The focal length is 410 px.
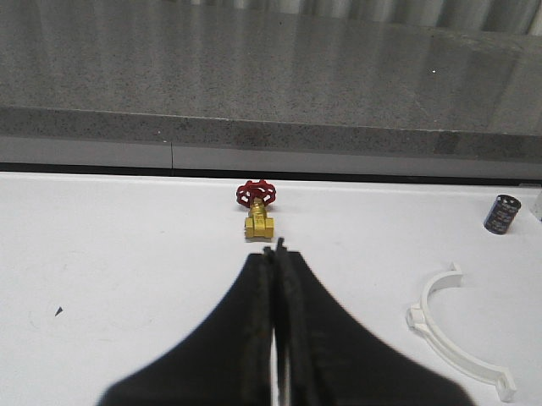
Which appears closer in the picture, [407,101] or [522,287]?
[522,287]

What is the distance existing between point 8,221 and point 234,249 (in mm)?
265

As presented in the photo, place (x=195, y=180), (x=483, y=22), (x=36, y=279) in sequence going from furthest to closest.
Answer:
(x=483, y=22), (x=195, y=180), (x=36, y=279)

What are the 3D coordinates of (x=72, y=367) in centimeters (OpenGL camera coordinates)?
(-16.7, -15.4, -35.2)

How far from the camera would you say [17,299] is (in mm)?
402

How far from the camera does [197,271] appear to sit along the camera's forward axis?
454 mm

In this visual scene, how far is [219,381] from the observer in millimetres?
60

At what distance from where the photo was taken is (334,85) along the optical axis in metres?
0.70

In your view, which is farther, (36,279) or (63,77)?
(63,77)

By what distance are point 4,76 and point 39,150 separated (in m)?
0.12

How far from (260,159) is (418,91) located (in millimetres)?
314

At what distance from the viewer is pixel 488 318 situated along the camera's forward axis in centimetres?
43.8

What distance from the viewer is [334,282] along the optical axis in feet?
1.51

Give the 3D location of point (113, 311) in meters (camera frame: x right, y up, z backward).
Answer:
(-0.152, -0.122, -0.401)

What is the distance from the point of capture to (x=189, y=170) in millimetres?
601

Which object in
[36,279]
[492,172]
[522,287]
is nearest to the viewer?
[36,279]

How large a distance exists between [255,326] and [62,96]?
1.834 feet

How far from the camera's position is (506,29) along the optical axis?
111.4 cm

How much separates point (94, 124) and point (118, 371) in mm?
313

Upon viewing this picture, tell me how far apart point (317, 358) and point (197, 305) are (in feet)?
1.21

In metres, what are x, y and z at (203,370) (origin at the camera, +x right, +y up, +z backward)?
(-0.010, -0.028, -0.063)

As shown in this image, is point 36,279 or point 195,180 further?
point 195,180

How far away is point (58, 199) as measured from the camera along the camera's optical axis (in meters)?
0.53
